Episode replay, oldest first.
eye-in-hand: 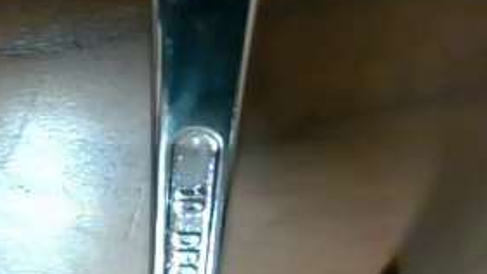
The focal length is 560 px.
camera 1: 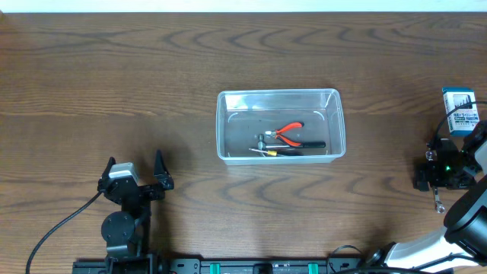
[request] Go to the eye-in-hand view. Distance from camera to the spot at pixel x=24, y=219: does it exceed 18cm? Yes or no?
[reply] no
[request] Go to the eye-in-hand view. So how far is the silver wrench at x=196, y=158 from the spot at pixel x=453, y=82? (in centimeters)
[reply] 3.7
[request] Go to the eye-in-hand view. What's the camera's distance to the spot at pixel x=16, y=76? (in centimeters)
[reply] 7.0
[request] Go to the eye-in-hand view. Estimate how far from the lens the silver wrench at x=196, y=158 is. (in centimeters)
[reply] 6.8
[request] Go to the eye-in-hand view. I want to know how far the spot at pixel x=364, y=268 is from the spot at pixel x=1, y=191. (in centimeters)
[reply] 6.0
